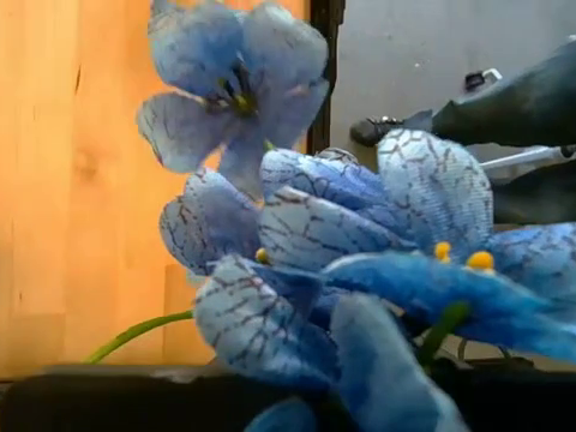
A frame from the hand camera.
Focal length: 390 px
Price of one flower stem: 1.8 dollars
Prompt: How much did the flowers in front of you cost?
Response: I can't tell their price from the photo.

Prompt: How far off is the blooms seen at column 360, row 245 from whoever took this picture? Give it in millimetres. Number only.
Response: 89

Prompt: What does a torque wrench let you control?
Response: It lets you control how tightly a bolt or nut is turned.

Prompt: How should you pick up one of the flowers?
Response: Grip the stem gently, avoiding the petals.

Prompt: Estimate how far the surface at column 46, row 285 lies from the blooms seen at column 360, row 245 in the physical scene. Give it in millimetres. Number only.
Response: 376

Prompt: I want to know how far the surface at column 46, row 285 is from the camera. Give it in millimetres. Number only.
Response: 362

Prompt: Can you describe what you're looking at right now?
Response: I see blue artificial-looking flowers with dark vein-like markings close to my camera, with a light wooden surface on the left and a grey floor with someone's legs on the right.

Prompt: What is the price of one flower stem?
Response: 1.8 dollars.

Prompt: What distance separates the surface at column 73, row 52 from the camera? Give it in millimetres. Number only.
Response: 367

